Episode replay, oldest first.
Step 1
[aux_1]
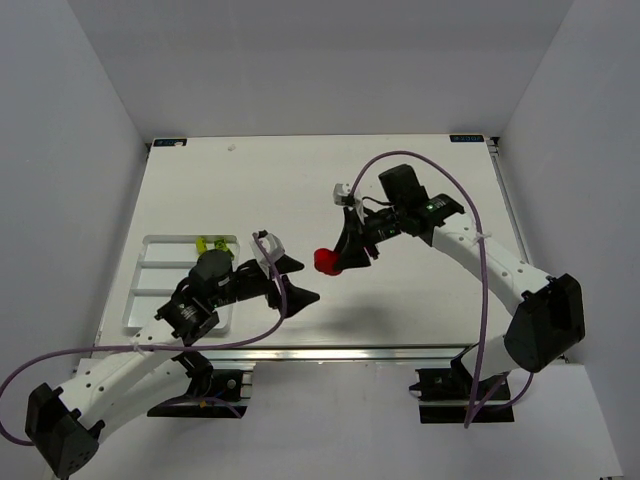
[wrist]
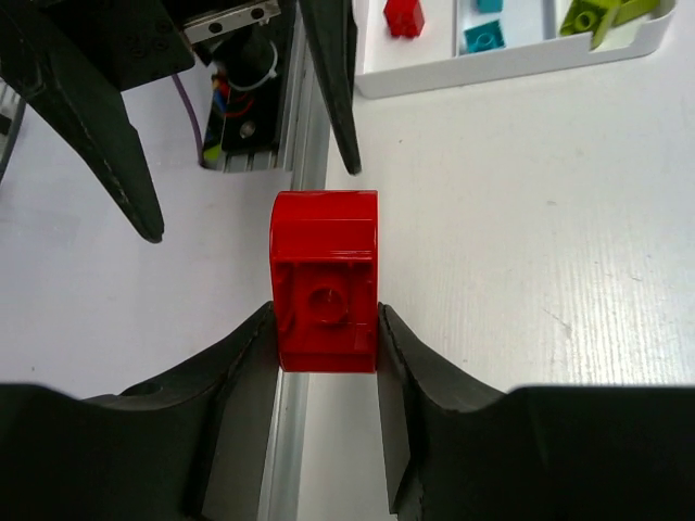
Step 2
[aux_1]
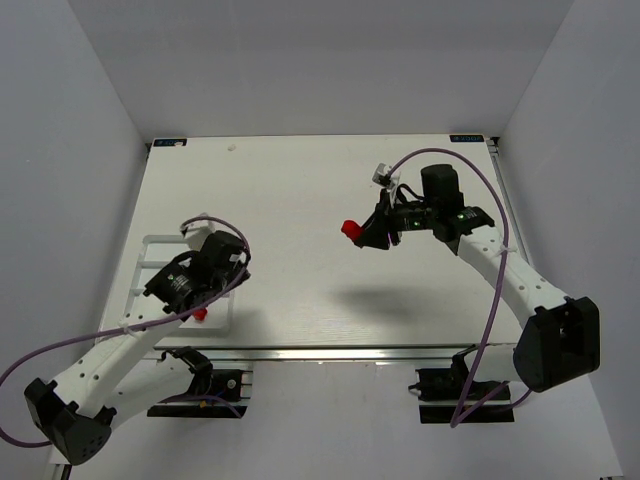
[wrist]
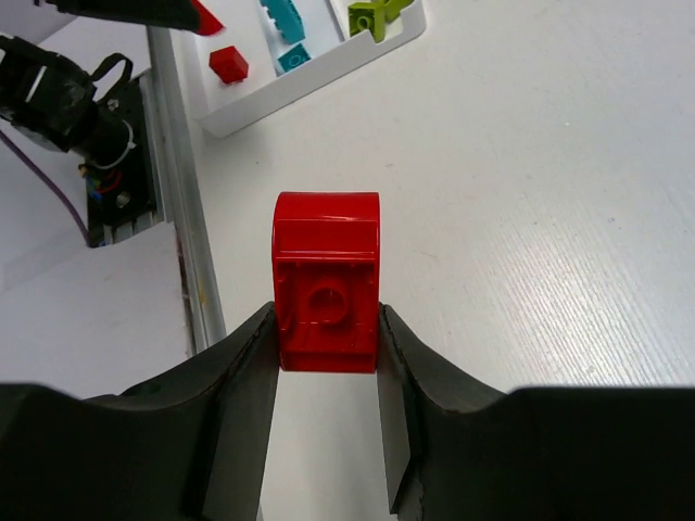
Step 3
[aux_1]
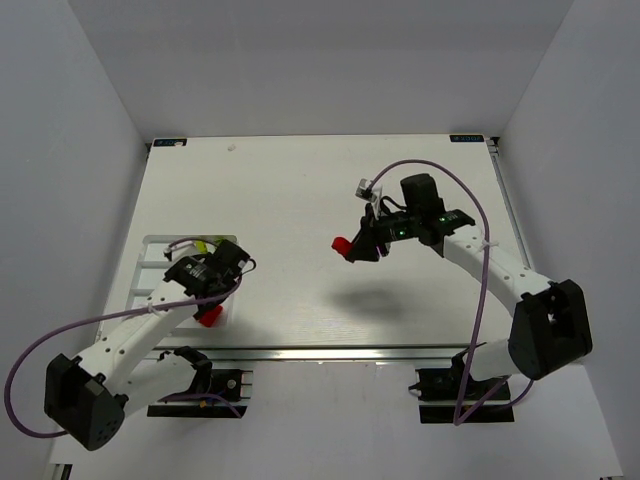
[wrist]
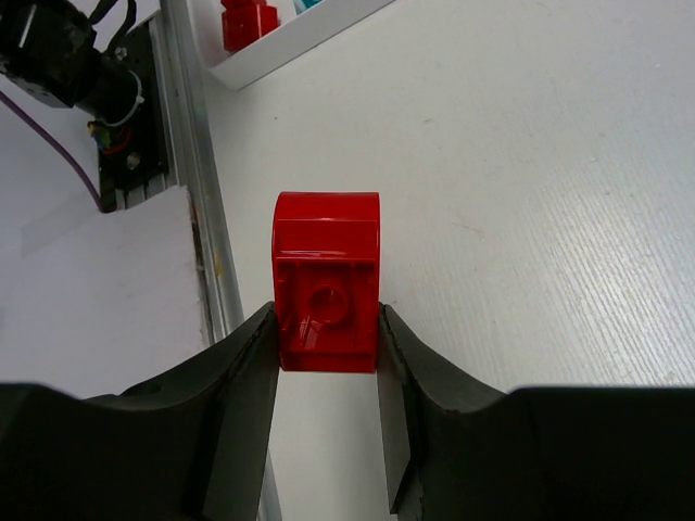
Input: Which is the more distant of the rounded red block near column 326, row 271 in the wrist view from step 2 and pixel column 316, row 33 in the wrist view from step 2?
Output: Looks like pixel column 316, row 33 in the wrist view from step 2.
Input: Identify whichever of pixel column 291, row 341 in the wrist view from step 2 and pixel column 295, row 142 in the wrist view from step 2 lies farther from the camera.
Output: Pixel column 295, row 142 in the wrist view from step 2, I'd say.
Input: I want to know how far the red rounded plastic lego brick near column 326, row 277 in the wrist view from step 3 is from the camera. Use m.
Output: 0.132 m, roughly.
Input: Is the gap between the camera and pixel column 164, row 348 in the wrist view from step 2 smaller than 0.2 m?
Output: no
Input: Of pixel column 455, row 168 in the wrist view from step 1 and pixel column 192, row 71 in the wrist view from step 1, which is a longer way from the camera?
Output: The farther one is pixel column 192, row 71 in the wrist view from step 1.
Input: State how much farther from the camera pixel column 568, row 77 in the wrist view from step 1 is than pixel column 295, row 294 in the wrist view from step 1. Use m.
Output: My estimate is 0.229 m.
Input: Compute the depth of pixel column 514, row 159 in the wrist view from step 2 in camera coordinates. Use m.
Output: Approximately 0.358 m.
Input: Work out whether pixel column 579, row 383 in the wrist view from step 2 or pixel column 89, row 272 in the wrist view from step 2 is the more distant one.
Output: Pixel column 89, row 272 in the wrist view from step 2 lies farther out.
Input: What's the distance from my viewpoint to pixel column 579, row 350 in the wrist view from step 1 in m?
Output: Roughly 0.307 m.
